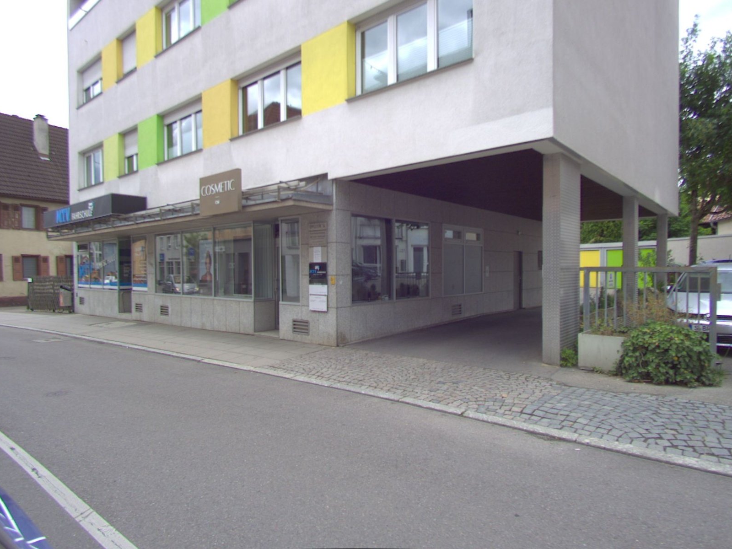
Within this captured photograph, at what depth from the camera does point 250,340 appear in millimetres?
9566

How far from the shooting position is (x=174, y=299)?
12.8 m

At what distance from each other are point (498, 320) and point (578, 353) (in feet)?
16.6

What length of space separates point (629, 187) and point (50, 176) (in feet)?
99.0

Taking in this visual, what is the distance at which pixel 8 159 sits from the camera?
83.7ft

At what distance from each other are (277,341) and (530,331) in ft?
17.4

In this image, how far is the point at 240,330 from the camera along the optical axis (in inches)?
423

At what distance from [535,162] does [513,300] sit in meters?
7.94

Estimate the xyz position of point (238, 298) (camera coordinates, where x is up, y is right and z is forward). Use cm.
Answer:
(-55, -304, 1081)

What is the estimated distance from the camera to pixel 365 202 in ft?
30.6

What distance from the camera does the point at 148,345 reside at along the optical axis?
9523 mm

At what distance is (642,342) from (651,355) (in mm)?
206

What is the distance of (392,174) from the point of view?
342 inches

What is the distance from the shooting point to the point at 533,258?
53.8 ft

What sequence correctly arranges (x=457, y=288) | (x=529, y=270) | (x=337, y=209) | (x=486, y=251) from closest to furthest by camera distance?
(x=337, y=209)
(x=457, y=288)
(x=486, y=251)
(x=529, y=270)

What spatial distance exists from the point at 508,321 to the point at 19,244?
26364mm

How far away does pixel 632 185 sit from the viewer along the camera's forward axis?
32.6 feet

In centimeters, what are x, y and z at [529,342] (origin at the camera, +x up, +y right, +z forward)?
(-123, 300, 845)

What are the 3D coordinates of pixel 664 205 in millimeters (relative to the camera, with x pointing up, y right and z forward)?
(1944, 8658, 13317)

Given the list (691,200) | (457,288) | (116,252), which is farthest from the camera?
(116,252)

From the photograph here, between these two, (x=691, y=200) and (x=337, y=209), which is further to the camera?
(x=691, y=200)

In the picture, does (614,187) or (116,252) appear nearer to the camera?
(614,187)

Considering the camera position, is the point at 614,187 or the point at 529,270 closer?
the point at 614,187
